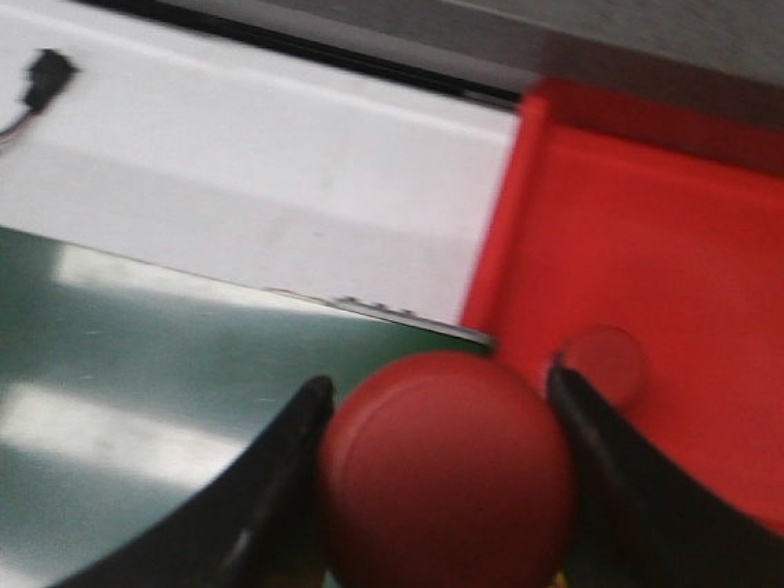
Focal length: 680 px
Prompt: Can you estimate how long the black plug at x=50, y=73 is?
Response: 37 mm.

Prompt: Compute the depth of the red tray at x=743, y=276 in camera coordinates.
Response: 410 mm.

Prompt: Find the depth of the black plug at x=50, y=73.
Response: 423 mm.

